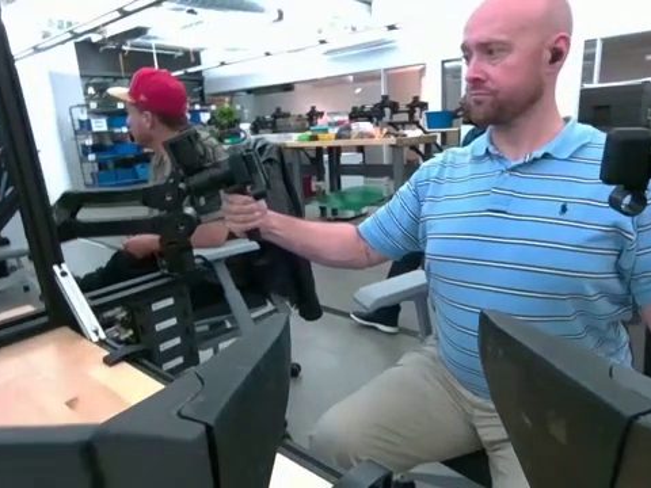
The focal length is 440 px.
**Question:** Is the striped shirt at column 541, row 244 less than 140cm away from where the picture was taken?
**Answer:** Yes

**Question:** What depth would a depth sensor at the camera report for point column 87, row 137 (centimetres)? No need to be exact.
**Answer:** 550

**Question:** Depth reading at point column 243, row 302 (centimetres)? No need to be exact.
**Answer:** 155

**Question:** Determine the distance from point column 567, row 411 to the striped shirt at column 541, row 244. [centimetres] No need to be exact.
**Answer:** 62

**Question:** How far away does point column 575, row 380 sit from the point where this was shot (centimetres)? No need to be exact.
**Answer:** 7

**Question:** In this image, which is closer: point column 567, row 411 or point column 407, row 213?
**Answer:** point column 567, row 411

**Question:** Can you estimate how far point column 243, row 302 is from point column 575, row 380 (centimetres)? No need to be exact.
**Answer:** 153

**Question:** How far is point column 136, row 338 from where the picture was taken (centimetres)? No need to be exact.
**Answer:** 85

